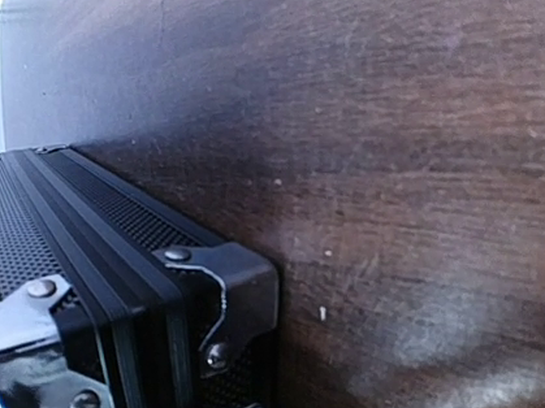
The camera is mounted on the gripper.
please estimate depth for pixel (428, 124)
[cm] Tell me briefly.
The photo places pixel (428, 124) at a depth of 6.1 cm.
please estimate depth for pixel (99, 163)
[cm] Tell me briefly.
The photo places pixel (99, 163) at a depth of 18.7 cm.
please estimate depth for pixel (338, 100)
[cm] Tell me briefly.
The photo places pixel (338, 100) at a depth of 7.4 cm.
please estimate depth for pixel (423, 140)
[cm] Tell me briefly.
The photo places pixel (423, 140) at a depth of 6.3 cm.
